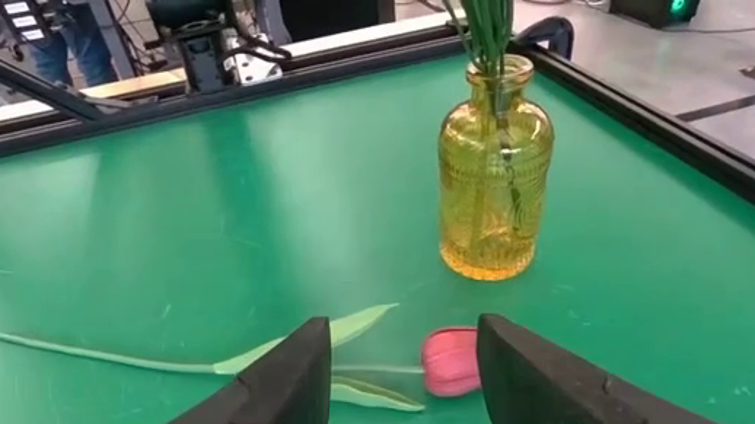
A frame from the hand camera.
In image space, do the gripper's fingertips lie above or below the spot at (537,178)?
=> In the shot, the gripper's fingertips are below the spot at (537,178).
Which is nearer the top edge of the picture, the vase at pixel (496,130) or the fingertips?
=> The vase at pixel (496,130) is closer to the top edge than the fingertips.
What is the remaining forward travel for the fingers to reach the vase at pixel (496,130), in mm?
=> Close to 152 mm.
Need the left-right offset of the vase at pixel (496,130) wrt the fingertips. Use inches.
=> Approximately 2.5 in right.
